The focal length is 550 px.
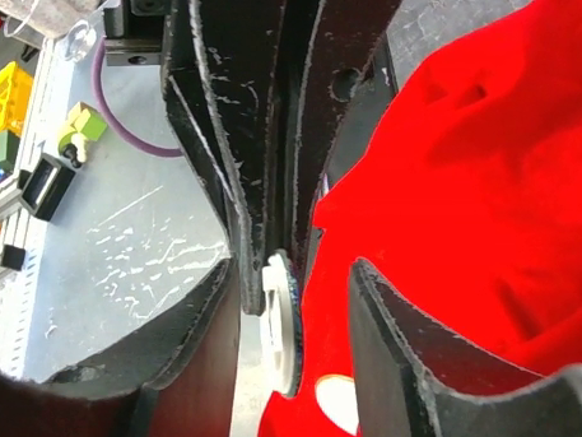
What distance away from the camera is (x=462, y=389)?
0.064m

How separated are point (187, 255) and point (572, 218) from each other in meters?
0.305

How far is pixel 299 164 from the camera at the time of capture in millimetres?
151

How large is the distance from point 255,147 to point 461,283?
19.8cm

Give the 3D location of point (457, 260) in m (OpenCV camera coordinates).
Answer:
(0.094, 0.023, 0.308)

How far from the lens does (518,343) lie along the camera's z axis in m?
0.272

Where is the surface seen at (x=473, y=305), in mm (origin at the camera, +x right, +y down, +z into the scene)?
(99, 47, 297)

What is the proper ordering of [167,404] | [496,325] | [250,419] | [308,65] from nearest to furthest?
[167,404]
[308,65]
[496,325]
[250,419]

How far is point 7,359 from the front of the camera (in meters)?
0.610

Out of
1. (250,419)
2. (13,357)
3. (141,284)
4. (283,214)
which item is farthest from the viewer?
(13,357)

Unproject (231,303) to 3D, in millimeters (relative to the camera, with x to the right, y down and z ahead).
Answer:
(-13, 19, 123)

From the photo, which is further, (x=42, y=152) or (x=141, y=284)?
(x=42, y=152)

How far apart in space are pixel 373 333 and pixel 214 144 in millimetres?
90

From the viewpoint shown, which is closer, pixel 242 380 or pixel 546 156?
pixel 546 156

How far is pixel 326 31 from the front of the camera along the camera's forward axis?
126mm

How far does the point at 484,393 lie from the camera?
65 mm

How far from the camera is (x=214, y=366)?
0.100 metres

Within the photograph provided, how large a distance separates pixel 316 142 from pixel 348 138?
0.858 ft

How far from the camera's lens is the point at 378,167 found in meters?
0.338

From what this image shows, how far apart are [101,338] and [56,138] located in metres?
0.297

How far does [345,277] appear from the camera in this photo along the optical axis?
35.2 centimetres

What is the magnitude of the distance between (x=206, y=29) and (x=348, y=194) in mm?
232

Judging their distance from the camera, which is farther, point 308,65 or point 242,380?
point 242,380
